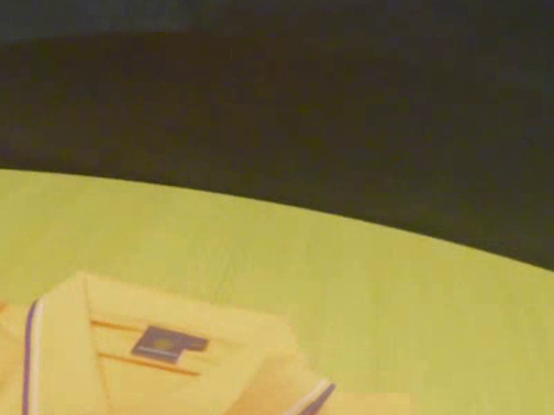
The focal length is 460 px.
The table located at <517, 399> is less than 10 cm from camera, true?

No

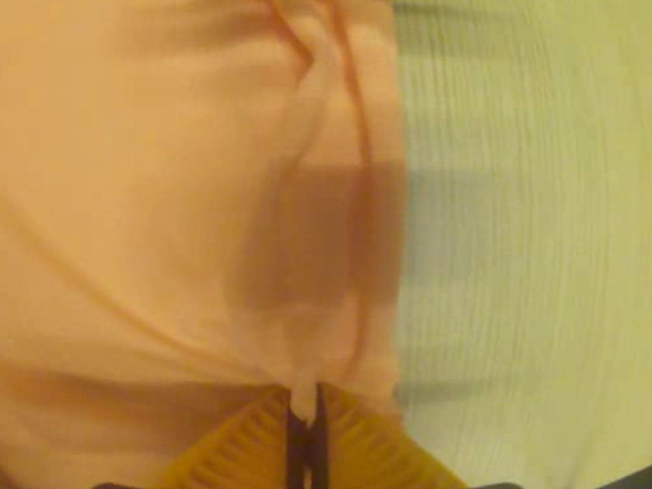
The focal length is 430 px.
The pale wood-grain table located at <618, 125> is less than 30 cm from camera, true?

Yes

